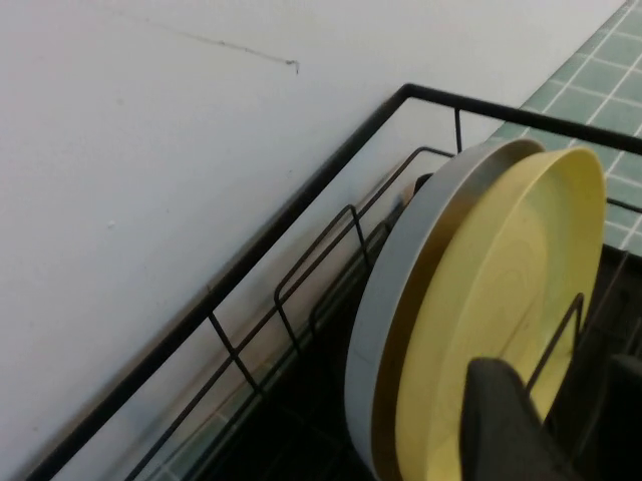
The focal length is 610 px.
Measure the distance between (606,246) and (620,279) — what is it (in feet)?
0.101

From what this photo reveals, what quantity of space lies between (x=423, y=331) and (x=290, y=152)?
0.189m

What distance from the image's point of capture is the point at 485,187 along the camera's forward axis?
9.87 inches

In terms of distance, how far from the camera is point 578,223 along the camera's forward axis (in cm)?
31.2

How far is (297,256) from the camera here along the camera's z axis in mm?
421

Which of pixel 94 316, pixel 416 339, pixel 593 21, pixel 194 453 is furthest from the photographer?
pixel 593 21

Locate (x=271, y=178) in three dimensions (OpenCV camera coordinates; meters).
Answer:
(-0.031, -0.040, 0.366)

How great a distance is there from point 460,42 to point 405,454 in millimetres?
336

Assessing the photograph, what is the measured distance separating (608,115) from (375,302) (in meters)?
0.421

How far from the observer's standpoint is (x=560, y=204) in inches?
11.84

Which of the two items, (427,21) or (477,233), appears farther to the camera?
(427,21)

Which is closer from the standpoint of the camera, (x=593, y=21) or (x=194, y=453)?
(x=194, y=453)

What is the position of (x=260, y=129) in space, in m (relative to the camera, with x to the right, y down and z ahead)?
(-0.036, -0.066, 0.345)

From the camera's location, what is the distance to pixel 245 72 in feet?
1.059

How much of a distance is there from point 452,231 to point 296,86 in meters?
0.161

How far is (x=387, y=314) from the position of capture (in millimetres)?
224

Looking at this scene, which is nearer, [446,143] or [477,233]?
[477,233]

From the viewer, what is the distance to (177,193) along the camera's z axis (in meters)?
0.314

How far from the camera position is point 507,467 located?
7.7 centimetres

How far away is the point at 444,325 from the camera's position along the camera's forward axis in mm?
208

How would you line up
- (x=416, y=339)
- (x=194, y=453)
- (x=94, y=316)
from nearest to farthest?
1. (x=416, y=339)
2. (x=94, y=316)
3. (x=194, y=453)

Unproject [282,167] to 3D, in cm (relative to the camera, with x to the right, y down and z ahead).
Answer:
(-2.5, -4.8, 37.1)

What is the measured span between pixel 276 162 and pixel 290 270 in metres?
0.088
